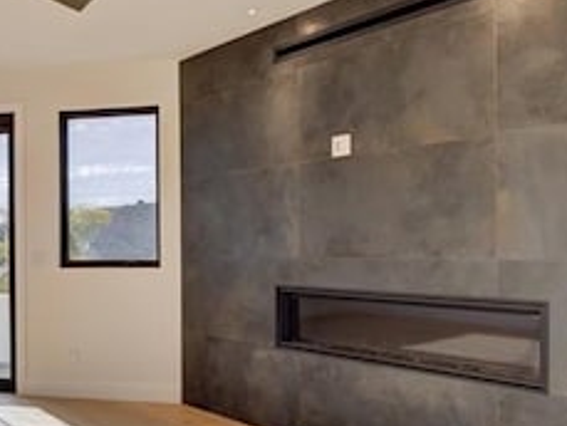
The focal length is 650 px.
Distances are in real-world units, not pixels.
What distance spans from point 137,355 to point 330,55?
2.53 meters

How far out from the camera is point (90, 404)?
4545mm

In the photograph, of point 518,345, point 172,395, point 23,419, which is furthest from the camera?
point 172,395

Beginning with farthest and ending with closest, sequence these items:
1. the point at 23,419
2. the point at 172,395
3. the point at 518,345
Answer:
the point at 172,395 > the point at 23,419 > the point at 518,345

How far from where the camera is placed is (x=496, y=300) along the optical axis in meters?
3.30

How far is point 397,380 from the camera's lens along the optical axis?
3.62m

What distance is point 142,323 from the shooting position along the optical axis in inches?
190

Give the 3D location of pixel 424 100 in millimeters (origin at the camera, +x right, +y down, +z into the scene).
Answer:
(639, -546, 3578)

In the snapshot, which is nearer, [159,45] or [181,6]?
[181,6]

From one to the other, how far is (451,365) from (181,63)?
2817mm

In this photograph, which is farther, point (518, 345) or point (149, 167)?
point (149, 167)

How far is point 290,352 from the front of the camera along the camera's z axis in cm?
412

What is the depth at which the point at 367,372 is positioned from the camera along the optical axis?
3.74m

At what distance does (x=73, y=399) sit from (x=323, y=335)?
2029mm

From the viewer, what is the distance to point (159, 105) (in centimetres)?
492

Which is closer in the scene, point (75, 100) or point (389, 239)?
point (389, 239)

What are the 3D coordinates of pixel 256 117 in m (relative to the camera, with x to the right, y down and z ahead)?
(-0.22, -0.61, 4.38)

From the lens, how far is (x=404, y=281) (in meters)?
3.61

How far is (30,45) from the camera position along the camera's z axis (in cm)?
433

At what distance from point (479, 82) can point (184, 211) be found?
2.19 meters

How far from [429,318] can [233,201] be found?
151 cm

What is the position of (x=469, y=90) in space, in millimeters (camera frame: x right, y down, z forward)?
(803, -559, 3434)

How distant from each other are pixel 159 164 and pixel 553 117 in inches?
104
